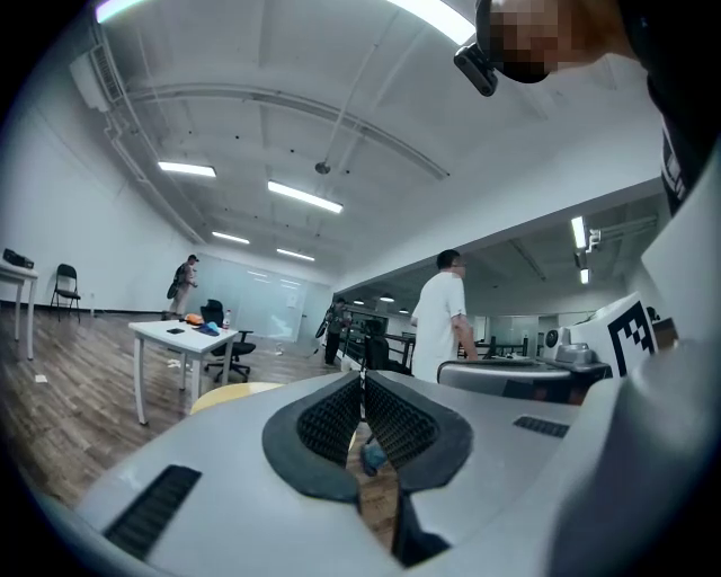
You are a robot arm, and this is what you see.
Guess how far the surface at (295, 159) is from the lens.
about 2638 millimetres

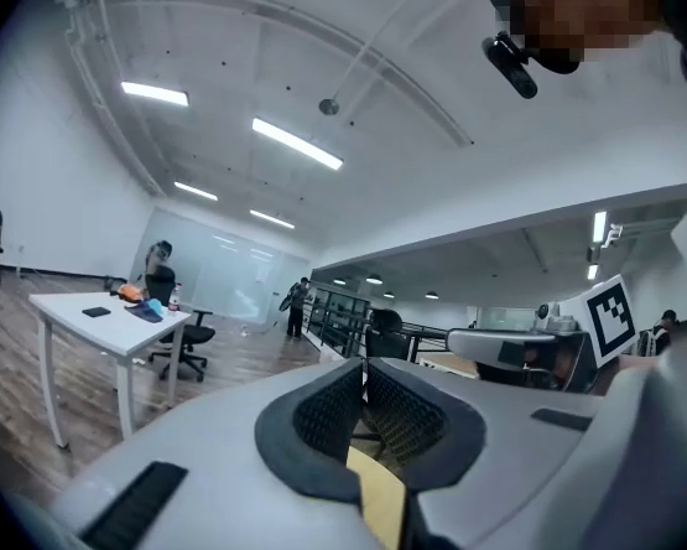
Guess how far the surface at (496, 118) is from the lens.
about 1397 millimetres

